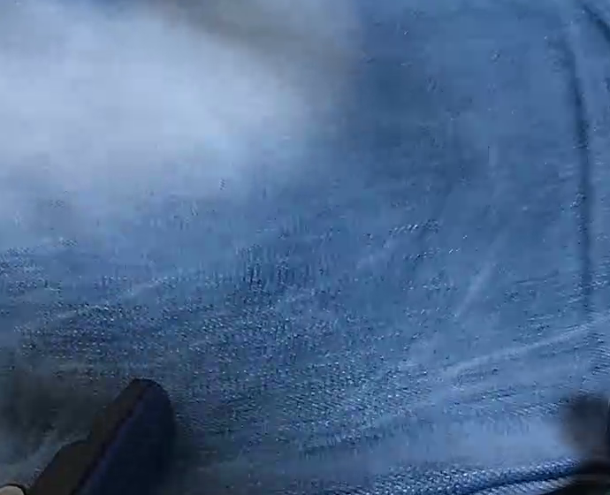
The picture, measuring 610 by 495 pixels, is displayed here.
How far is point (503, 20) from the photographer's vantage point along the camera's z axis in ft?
0.512

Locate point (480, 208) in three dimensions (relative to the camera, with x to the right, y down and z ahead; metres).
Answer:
(0.045, -0.010, 0.134)

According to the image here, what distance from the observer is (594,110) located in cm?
14.3

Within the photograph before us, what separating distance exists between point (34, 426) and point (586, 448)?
124mm

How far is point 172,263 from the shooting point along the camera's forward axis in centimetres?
13.0

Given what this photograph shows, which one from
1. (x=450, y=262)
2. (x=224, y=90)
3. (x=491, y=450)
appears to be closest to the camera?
(x=491, y=450)

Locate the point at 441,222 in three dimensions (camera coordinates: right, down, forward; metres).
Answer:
(0.034, -0.006, 0.133)

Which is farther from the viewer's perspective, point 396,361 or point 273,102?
point 273,102

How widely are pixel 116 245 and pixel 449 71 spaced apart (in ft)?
0.345

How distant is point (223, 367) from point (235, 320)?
0.038 ft

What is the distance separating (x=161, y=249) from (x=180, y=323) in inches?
0.78

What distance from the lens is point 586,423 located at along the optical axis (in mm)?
106

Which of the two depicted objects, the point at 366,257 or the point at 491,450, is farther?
the point at 366,257

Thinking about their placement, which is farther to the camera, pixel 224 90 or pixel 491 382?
pixel 224 90

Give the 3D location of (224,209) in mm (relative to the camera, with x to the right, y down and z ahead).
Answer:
(-20, -9, 135)

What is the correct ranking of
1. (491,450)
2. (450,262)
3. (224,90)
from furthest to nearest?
(224,90) → (450,262) → (491,450)

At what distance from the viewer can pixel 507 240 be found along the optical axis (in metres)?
0.130

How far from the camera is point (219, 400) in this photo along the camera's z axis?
0.114m

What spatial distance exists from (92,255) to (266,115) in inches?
2.34

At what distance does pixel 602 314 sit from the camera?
0.388ft

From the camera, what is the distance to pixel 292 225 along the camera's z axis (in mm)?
134

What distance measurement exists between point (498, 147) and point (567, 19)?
62mm

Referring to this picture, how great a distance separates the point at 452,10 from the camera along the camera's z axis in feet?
0.515
